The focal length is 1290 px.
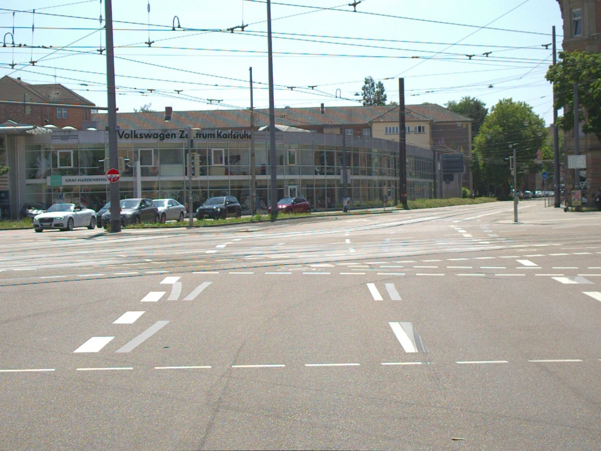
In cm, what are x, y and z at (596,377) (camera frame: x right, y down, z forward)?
(259, 131, 1131)

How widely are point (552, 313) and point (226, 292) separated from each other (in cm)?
538

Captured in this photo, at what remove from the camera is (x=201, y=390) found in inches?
408

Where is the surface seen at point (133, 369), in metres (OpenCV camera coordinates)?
(-1.52, 1.30, 11.67)

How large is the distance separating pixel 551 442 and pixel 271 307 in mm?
9971

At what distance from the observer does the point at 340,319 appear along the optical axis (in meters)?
16.3

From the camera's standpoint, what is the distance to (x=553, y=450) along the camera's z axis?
7901mm

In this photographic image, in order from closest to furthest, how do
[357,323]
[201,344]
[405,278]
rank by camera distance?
[201,344], [357,323], [405,278]

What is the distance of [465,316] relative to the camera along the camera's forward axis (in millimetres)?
16850

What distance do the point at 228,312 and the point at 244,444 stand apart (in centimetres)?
907

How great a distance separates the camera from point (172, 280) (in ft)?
72.9

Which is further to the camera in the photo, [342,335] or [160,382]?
[342,335]

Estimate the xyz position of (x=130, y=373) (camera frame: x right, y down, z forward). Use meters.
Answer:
(-1.52, 1.31, 11.46)

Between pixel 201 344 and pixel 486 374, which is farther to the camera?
pixel 201 344

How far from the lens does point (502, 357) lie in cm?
1267

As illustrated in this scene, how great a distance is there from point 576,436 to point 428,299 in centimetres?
1064

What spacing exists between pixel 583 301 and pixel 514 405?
9449mm

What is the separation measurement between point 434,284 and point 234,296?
403 cm

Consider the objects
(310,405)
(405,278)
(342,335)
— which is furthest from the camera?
(405,278)

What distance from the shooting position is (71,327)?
15.4m

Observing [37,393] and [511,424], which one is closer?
[511,424]

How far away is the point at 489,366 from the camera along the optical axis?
11859 mm

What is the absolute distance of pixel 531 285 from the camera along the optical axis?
70.9ft
